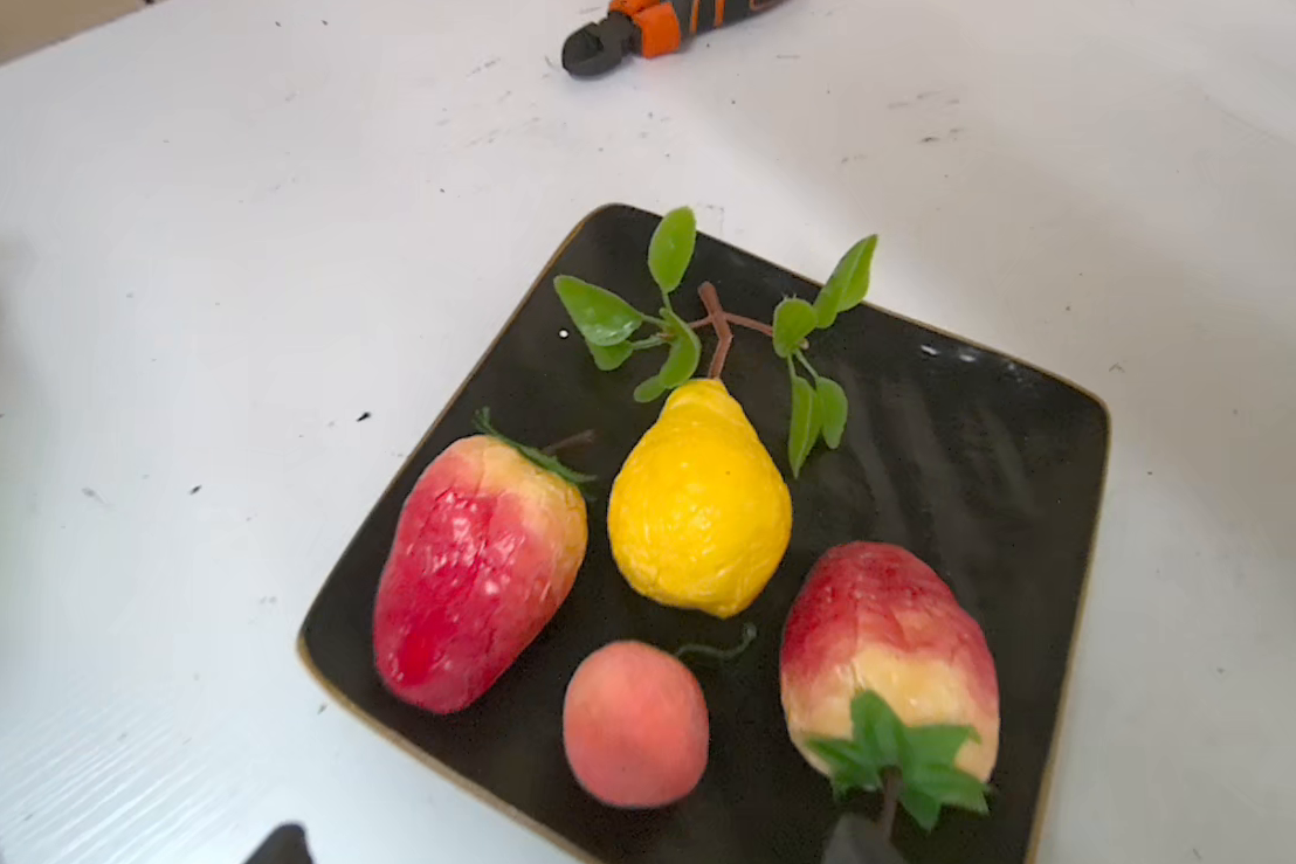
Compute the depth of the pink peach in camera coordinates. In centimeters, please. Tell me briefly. I'd estimate 19.8 cm.
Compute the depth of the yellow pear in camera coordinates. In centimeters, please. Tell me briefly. I'd estimate 20.8 cm.
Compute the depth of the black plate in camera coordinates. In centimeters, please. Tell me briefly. I'd estimate 26.2 cm.
